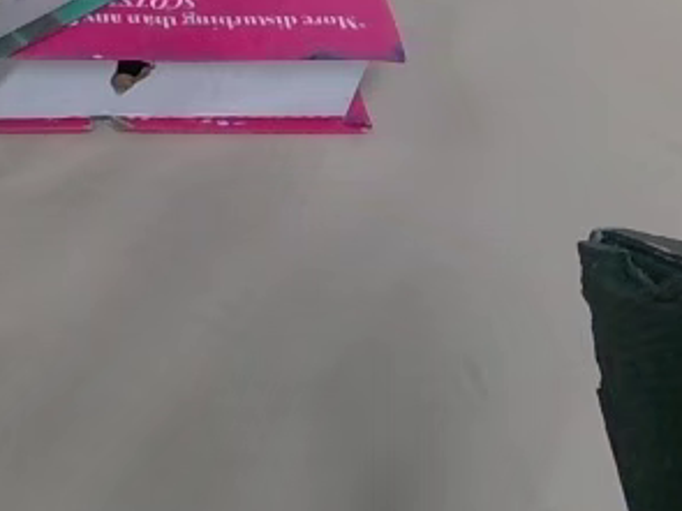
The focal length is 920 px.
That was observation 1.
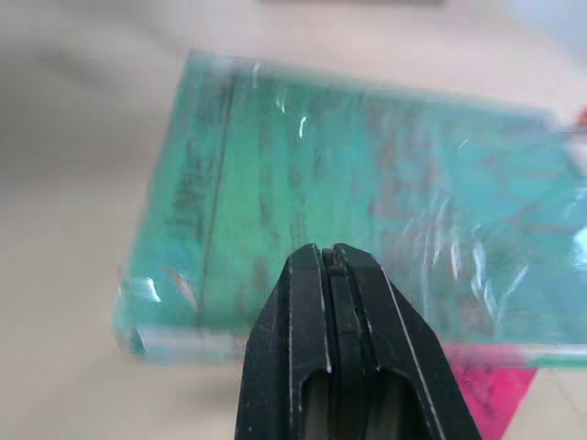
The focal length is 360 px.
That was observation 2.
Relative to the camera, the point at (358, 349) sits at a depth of 6.1 centimetres.
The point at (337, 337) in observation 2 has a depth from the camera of 6.2 centimetres.
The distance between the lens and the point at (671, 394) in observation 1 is 8.7 centimetres.
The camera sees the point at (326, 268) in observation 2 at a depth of 7.9 centimetres.
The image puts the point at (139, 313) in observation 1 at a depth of 19.8 centimetres.
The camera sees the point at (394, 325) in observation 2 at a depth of 6.4 centimetres.
